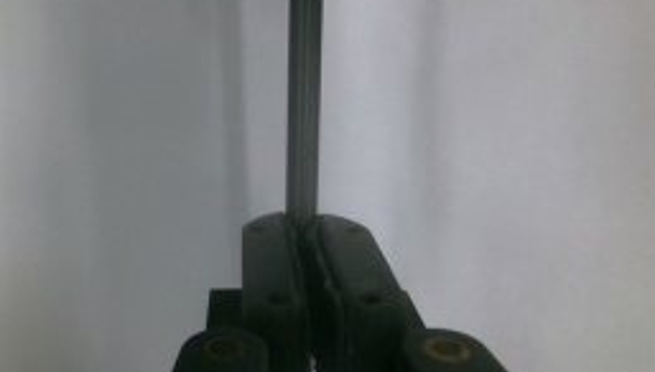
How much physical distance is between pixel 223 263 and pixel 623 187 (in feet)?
0.38

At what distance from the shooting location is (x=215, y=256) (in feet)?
0.52

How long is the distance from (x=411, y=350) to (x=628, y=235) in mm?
124

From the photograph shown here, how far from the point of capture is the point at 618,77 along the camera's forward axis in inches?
6.73

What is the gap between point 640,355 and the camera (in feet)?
0.55

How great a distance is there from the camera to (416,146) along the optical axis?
6.49 inches

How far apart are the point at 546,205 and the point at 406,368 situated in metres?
0.11

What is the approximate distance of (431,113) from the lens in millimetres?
166

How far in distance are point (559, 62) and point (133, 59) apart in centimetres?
12.2

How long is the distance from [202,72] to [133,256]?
0.188 ft

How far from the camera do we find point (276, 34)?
0.16 m

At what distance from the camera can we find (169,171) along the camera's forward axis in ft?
0.52

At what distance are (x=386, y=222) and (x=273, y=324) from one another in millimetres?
92

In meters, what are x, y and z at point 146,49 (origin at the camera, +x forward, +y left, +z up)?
(0.159, 0.053, 0.040)

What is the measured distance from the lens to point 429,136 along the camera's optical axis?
0.17m

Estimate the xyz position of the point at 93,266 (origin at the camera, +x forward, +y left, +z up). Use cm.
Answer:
(15.5, 6.9, -2.4)

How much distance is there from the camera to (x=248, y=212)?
160 mm

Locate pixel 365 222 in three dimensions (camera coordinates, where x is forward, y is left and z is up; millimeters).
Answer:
(163, -11, -11)
